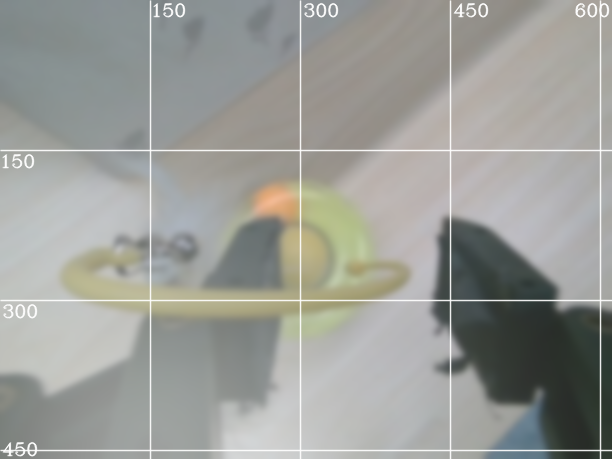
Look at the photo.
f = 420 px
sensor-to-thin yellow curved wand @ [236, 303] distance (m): 0.07
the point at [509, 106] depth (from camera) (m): 0.30
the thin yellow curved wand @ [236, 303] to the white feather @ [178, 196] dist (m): 0.22
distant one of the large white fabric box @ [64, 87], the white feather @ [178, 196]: white feather
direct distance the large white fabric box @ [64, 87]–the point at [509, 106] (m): 0.28
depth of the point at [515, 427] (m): 0.28
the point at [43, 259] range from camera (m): 0.27
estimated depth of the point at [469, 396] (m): 0.27
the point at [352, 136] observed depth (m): 0.29
